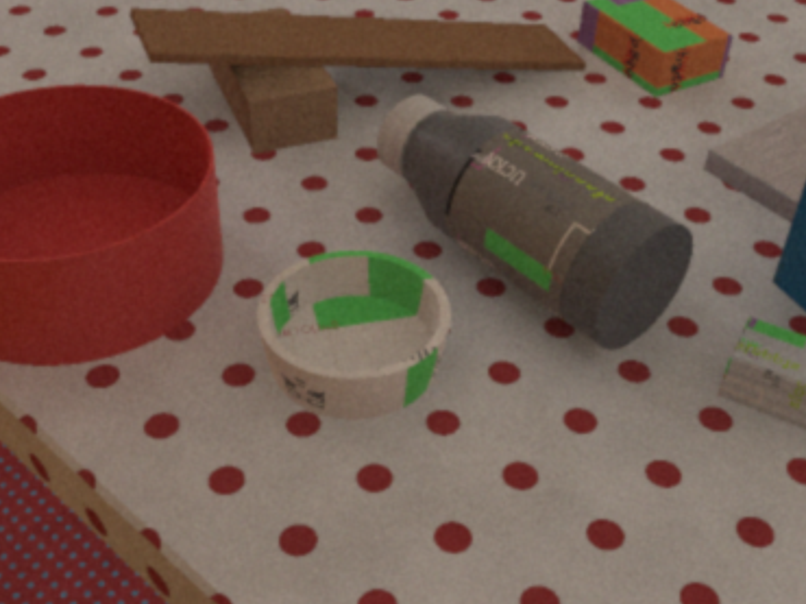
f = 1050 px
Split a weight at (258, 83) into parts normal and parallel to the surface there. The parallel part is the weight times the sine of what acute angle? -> 0 deg
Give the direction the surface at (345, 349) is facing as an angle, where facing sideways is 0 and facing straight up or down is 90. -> 90 deg
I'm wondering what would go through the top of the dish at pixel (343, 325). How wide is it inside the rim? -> 5 cm
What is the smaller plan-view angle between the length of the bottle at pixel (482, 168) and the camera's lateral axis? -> 50 deg
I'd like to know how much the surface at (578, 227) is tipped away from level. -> 36 deg
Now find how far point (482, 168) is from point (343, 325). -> 7 cm
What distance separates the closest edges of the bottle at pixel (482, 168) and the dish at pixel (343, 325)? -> 2 cm
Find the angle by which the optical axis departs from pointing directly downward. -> 49 deg
